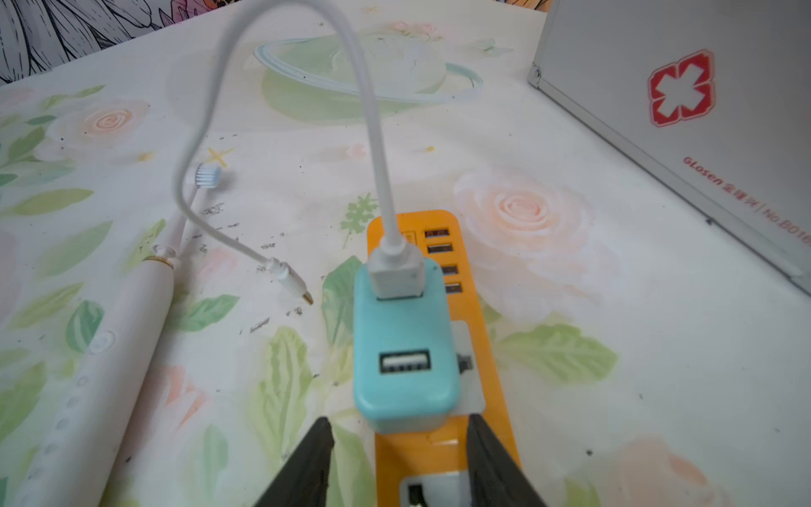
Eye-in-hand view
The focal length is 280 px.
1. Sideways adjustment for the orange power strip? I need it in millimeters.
3 millimetres to the right
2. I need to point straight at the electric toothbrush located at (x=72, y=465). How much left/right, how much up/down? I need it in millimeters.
132 millimetres to the left, 30 millimetres down
